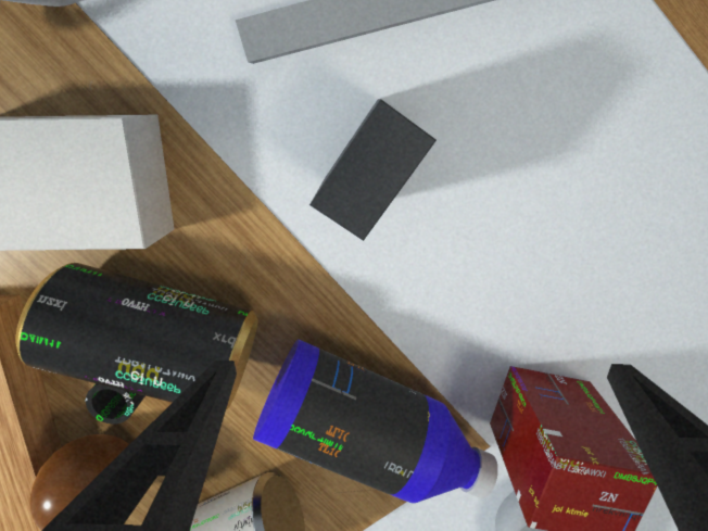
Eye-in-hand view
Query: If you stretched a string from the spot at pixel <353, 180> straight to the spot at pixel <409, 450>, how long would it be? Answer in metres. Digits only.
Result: 0.173
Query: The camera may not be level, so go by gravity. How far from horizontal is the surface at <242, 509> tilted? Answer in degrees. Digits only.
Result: 68
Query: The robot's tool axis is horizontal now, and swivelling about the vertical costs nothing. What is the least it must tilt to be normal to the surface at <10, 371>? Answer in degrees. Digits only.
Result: 1
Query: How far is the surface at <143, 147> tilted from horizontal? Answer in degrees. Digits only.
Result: 90
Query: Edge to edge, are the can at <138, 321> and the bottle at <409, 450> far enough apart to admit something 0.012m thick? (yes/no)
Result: yes
